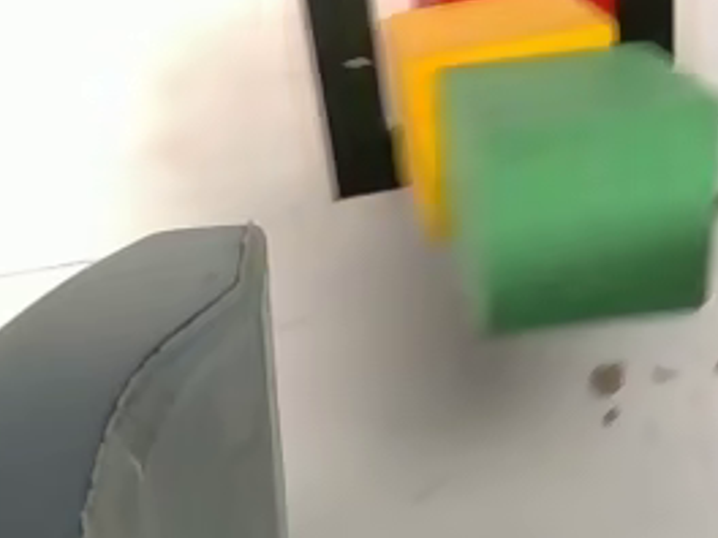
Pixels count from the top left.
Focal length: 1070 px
Prompt: Please report the distance between the lens and the spot at pixel (14, 126). No need to be exact. Answer in a sentence.
Response: The scene depth at the spot at pixel (14, 126) is 287 millimetres.

Prompt: Please report the distance between the lens and the spot at pixel (678, 533). No need to be exact. Answer in a sentence.
Response: The scene depth at the spot at pixel (678, 533) is 376 millimetres.

Prompt: Please report the distance between the lens and the spot at pixel (265, 139). No need to be exact. Answer in a sentence.
Response: The scene depth at the spot at pixel (265, 139) is 299 millimetres.

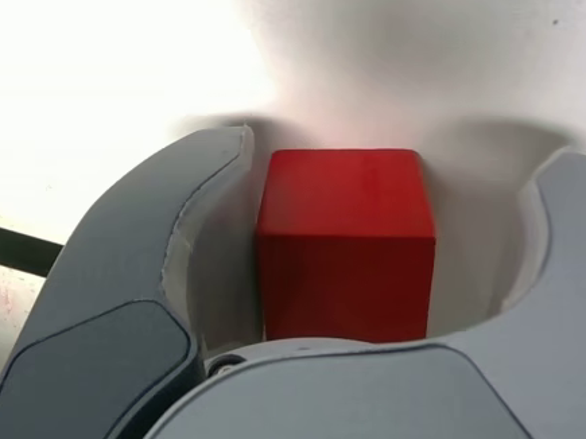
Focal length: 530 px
Prompt: Please report the distance between the lens and the red cube located at (345, 243). No need to be exact. Answer in a sentence.
Response: The scene depth at the red cube located at (345, 243) is 117 millimetres.

Prompt: Please report the distance between the lens and the spot at pixel (20, 376). No need to be exact. Answer in a sentence.
Response: The scene depth at the spot at pixel (20, 376) is 66 millimetres.

Prompt: Please report the distance between the lens and the spot at pixel (43, 248). No need to be exact. Answer in a sentence.
Response: The scene depth at the spot at pixel (43, 248) is 180 millimetres.

